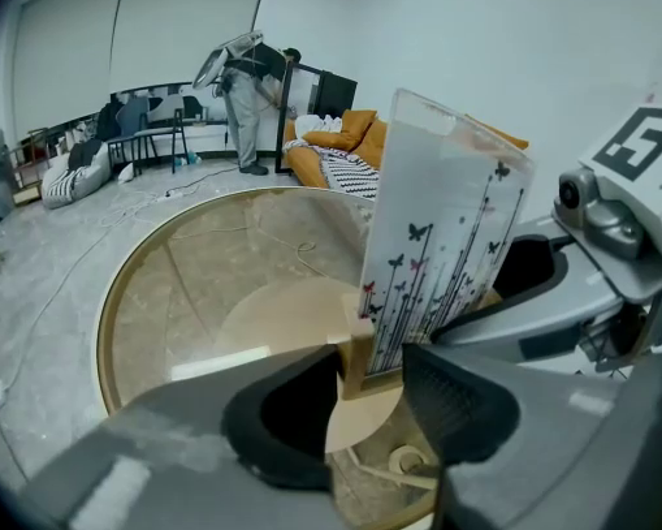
The spot at (211, 180) is at a depth of 1.56 meters.
With the spot at (383, 123) set to zero depth, the spot at (262, 91) sits at 0.48 meters.
The direct distance between the spot at (265, 103) and the spot at (518, 99) works out to 2.28 meters.
Looking through the camera, the spot at (518, 99) is about 0.44 meters away.
